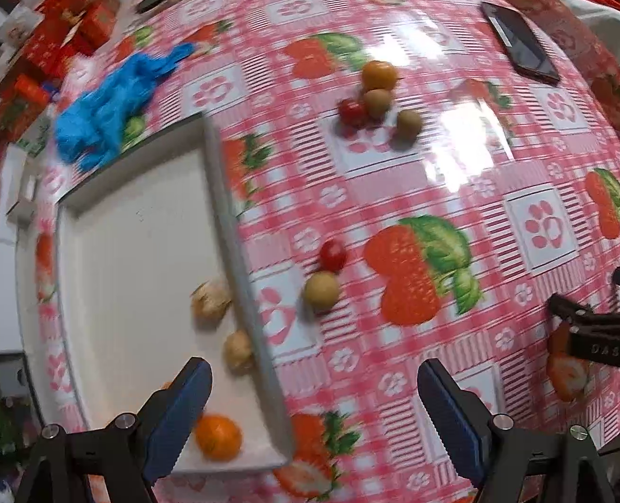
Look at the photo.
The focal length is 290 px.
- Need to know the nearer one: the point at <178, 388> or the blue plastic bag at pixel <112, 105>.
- The point at <178, 388>
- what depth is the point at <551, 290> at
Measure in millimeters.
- 186 millimeters
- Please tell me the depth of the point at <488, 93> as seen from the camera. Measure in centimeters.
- 23.1 centimeters
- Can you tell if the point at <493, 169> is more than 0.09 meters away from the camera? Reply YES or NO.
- YES
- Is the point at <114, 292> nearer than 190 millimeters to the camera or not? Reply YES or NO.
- NO
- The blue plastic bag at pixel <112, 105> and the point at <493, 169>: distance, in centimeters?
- 40.9 centimeters
